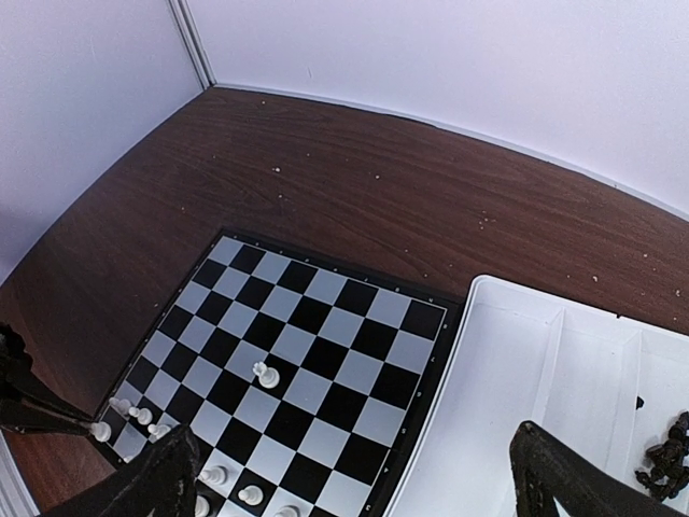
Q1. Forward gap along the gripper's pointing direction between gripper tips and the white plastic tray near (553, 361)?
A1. 13.3 centimeters

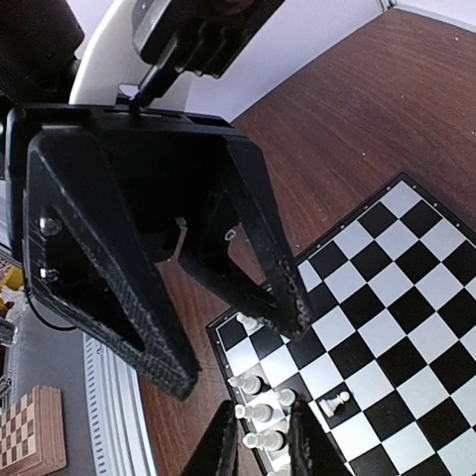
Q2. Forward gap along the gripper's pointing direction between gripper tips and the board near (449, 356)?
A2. 10.3 centimeters

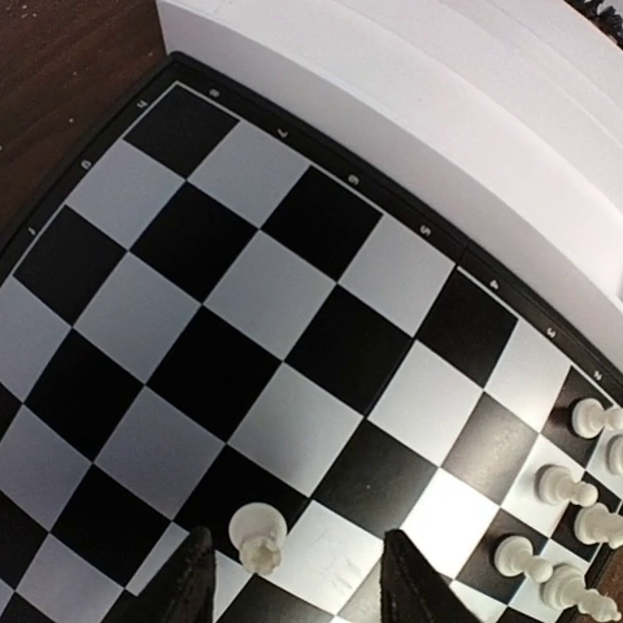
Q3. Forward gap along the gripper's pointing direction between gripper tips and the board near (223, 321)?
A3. 6.3 centimeters

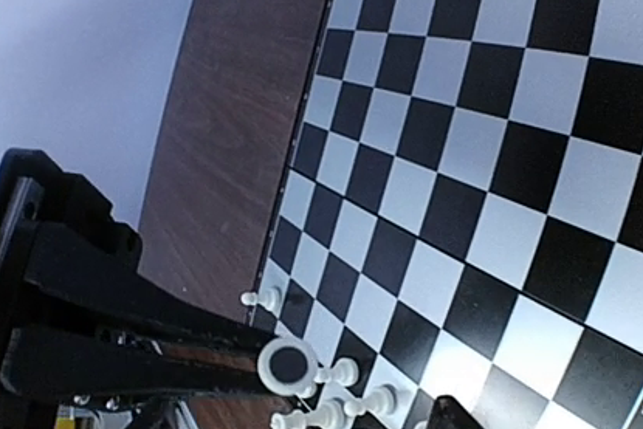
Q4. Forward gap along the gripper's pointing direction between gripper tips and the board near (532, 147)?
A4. 11.7 centimeters

